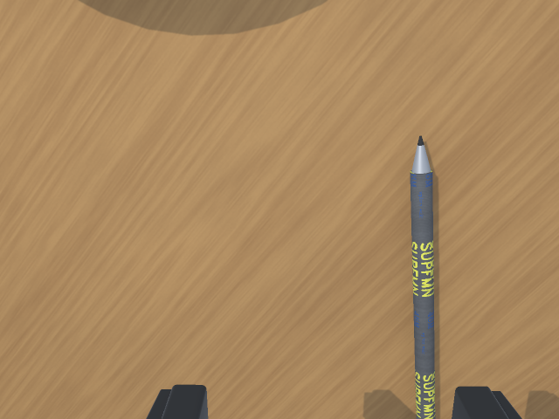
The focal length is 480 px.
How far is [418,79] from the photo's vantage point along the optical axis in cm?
15.6

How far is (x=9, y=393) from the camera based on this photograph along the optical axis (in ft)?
0.665

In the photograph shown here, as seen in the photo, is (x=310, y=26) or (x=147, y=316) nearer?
(x=310, y=26)

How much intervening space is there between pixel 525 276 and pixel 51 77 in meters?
0.180

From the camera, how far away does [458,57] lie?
6.03 inches

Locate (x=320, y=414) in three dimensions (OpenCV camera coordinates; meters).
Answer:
(0.017, 0.084, 0.198)

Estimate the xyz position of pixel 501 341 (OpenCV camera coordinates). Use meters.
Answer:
(0.085, 0.050, 0.184)

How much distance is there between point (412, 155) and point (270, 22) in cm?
6.4

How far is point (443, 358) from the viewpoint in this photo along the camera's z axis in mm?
187

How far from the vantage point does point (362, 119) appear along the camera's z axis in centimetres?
16.1

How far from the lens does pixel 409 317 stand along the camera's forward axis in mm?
182

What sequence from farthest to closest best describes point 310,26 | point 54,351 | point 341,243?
point 54,351, point 341,243, point 310,26

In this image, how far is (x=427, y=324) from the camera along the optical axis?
175 mm

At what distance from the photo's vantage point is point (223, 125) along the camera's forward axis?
0.164m

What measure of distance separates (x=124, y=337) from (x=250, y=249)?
64 millimetres

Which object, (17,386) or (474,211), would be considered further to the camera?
(17,386)

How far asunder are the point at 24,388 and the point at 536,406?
0.209 m
